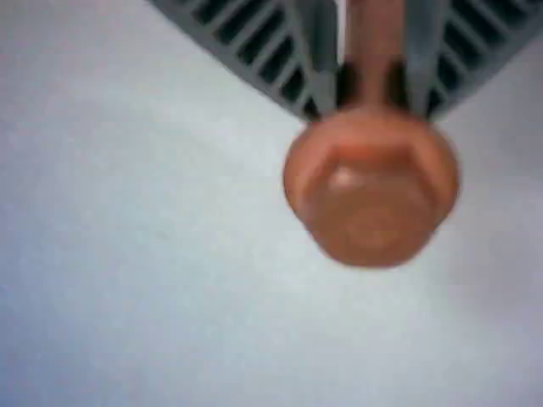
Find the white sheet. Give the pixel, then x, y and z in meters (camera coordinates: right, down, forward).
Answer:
[128,281], at (-0.058, 0.036, 0.168)

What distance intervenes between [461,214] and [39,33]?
165mm

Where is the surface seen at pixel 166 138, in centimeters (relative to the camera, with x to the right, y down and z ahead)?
(-3.4, -2.2, 13.9)

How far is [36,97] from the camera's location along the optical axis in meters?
0.130

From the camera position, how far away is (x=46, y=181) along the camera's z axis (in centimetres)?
14.5

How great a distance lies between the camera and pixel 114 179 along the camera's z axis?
0.145 meters

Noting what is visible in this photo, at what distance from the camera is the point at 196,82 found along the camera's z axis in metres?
0.130

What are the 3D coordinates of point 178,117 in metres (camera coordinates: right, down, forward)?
(-0.029, -0.028, 0.135)

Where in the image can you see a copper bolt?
(371,191)

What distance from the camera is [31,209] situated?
15.0 cm

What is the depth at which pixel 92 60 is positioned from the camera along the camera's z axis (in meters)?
0.125

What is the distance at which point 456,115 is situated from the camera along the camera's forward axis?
0.138 meters

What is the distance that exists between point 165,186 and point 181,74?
0.043 metres

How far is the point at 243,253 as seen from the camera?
0.538 ft

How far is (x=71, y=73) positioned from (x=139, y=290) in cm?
9.3

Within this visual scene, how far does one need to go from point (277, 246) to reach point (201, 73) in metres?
0.076
